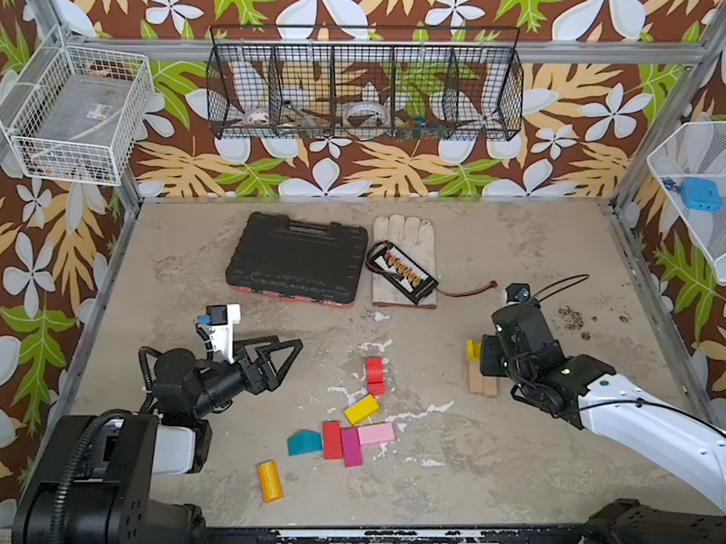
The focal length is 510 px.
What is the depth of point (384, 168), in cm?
120.0
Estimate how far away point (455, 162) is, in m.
1.190
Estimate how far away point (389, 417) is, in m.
0.900
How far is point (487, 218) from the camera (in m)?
1.206
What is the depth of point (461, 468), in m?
0.844
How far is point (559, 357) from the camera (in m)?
0.674
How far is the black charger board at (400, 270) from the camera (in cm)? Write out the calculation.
Endpoints: (370, 248), (430, 293)
Real span ≈ 16.1 cm
Apparent span = sqrt((430 - 370)^2 + (293 - 248)^2) = 75 px
Depth = focal length * real span / apparent span = 510 * 16.1 / 75 = 109.5 cm
